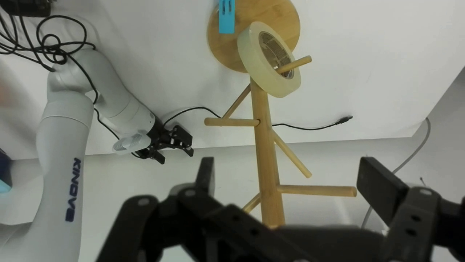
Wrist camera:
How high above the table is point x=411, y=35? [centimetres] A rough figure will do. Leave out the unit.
0
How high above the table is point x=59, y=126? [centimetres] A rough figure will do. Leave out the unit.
18
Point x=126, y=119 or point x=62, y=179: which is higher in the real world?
point x=62, y=179
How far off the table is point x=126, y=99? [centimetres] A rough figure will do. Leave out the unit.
4
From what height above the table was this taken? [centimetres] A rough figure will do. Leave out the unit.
44
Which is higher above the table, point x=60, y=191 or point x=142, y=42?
point x=60, y=191
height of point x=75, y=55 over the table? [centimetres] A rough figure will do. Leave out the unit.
4
